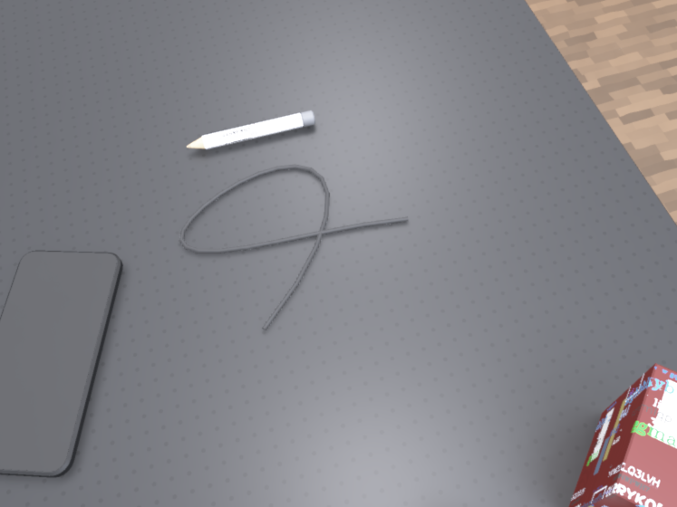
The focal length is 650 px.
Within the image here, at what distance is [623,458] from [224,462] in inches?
8.39

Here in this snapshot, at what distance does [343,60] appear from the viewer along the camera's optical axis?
531 mm

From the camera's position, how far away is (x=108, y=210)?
0.468 meters

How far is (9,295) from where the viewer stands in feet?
1.402

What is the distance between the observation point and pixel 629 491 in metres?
0.279

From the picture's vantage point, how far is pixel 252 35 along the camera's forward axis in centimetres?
55.1

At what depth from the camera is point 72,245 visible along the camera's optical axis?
45.4cm

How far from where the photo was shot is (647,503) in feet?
0.906

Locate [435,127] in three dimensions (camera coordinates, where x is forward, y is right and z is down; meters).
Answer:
(0.492, 0.073, -0.096)

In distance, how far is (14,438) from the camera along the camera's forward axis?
37.9 centimetres

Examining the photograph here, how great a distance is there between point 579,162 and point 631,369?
156 millimetres

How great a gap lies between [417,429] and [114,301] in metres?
0.213

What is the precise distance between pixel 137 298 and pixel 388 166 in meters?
0.200

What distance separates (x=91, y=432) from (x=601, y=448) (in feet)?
0.950

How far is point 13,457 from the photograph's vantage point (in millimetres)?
374

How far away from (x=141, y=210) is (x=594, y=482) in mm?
337

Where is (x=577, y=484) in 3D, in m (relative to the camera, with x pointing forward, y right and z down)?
(0.357, 0.131, 0.127)

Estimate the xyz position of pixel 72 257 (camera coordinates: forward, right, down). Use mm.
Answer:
(440, -181, 3)
